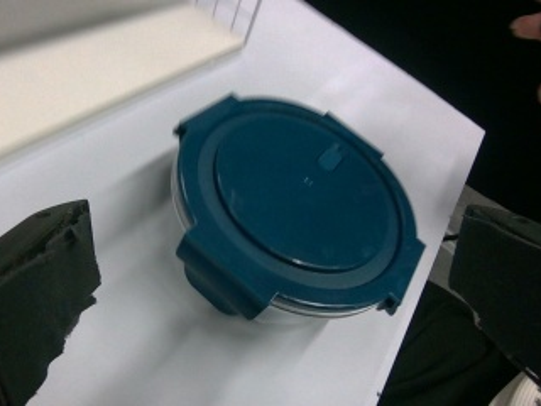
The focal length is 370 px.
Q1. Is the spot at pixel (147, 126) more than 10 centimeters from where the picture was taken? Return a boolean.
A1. true

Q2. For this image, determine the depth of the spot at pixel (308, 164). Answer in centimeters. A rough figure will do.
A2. around 22 centimeters

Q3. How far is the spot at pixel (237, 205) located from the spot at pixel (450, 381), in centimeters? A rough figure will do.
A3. around 25 centimeters

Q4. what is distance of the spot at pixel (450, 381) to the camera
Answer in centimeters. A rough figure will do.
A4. around 31 centimeters

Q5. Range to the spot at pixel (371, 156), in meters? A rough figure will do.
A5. around 0.25 meters

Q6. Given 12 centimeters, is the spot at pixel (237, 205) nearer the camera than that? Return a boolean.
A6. false

